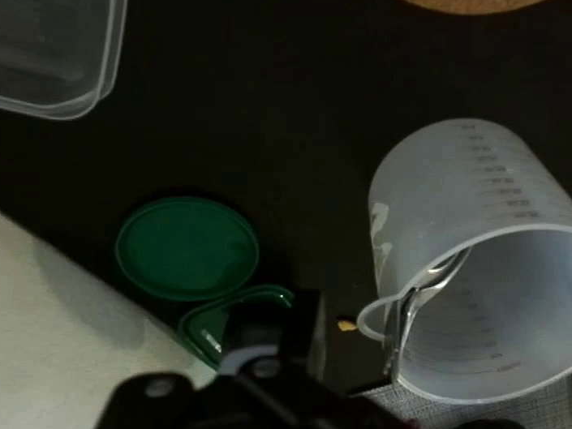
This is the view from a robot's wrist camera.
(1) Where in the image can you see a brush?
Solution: can't see any brush
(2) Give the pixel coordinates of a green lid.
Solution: x=187, y=249
